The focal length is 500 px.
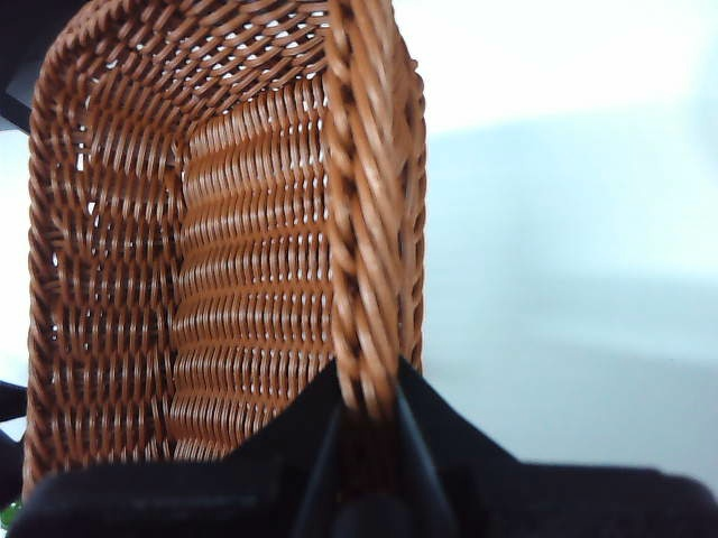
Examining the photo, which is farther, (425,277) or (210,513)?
(425,277)

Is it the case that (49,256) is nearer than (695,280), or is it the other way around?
(49,256)

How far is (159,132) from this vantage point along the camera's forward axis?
246 mm

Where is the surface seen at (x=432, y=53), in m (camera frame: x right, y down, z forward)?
(0.053, -0.175, 0.414)

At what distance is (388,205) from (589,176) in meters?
0.246

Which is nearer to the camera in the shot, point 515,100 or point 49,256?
point 49,256

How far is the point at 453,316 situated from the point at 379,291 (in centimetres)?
21.3

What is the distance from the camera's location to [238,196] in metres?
0.226

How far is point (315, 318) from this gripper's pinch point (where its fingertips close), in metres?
0.061

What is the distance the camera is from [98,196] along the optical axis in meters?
0.233

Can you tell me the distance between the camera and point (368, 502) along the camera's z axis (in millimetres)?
90

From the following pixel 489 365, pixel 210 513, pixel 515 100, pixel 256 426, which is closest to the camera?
pixel 210 513

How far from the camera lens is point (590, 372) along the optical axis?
0.267 metres

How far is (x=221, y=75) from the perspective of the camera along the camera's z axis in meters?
0.220

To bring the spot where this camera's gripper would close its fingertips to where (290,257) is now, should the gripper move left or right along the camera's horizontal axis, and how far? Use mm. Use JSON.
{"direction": "left", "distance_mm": 31}

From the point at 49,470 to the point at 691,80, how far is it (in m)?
0.396

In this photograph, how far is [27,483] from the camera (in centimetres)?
20.4

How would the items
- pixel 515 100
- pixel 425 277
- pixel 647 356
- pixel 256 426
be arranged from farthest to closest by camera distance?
1. pixel 515 100
2. pixel 425 277
3. pixel 647 356
4. pixel 256 426

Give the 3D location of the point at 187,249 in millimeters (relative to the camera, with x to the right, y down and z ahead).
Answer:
(-88, -9, 248)

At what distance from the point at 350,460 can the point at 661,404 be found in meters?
0.205

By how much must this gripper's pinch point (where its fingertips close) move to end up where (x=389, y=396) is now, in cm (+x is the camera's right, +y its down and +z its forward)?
(0.5, 0.2, -2.6)

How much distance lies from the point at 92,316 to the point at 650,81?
1.132 ft

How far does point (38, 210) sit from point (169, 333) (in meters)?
0.078

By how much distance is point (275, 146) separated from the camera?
21.6 centimetres

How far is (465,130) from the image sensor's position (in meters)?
0.367

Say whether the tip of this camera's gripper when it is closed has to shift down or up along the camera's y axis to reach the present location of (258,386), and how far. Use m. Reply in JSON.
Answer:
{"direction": "down", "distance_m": 0.022}

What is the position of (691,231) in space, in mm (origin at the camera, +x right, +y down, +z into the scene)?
(174, -19, 274)
